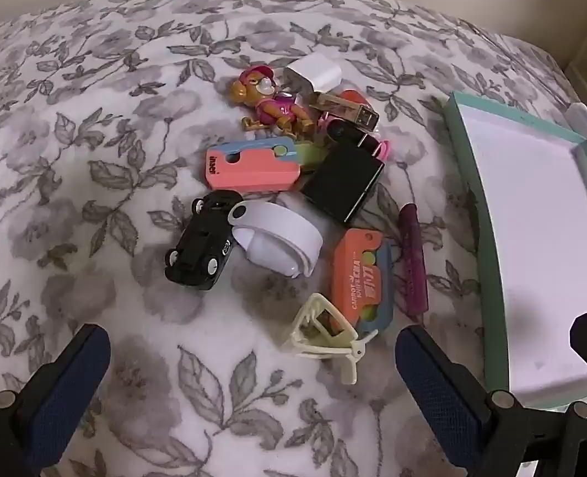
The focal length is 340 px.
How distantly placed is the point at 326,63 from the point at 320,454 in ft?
1.068

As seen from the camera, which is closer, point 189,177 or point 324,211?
point 324,211

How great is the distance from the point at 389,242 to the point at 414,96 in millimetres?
193

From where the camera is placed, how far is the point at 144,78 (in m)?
0.307

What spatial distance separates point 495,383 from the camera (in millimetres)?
187

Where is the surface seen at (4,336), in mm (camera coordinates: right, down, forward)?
(-218, 79, 181)

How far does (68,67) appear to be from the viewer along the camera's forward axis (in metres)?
0.320

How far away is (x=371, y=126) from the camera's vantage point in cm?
24.5

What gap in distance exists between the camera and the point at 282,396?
7.61 inches

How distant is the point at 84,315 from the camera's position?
19.9cm

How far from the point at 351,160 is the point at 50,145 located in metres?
0.282

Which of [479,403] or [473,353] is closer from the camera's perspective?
[479,403]

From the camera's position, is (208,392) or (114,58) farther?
(114,58)

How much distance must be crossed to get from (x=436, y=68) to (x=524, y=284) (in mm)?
274

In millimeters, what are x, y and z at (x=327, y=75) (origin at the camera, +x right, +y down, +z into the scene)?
(36, -153, 293)

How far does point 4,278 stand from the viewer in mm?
200

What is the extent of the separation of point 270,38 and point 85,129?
0.770ft

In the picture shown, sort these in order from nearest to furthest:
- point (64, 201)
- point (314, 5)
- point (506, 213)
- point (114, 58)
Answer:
point (64, 201), point (506, 213), point (114, 58), point (314, 5)

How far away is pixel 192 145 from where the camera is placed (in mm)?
271

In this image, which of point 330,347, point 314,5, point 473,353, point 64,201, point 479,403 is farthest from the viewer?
point 314,5

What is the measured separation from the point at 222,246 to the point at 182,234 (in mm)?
33

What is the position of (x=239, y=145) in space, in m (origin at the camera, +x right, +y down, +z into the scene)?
(-0.041, -0.072, 0.253)

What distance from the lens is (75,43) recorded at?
13.63 inches
